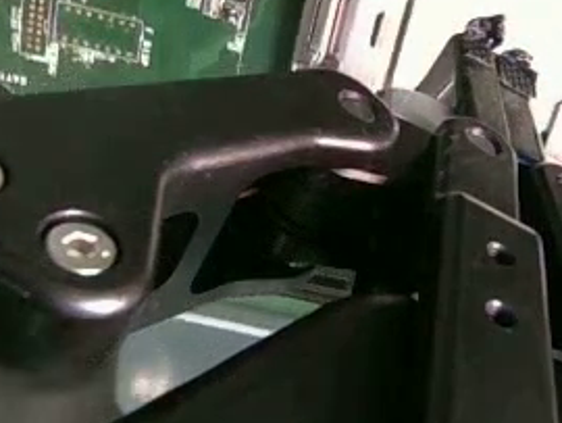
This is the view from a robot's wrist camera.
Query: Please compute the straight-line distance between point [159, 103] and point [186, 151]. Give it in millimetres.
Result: ~9 mm
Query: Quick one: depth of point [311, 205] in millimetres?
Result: Roughly 110 mm from the viewpoint.
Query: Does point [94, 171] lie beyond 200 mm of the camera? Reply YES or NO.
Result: NO
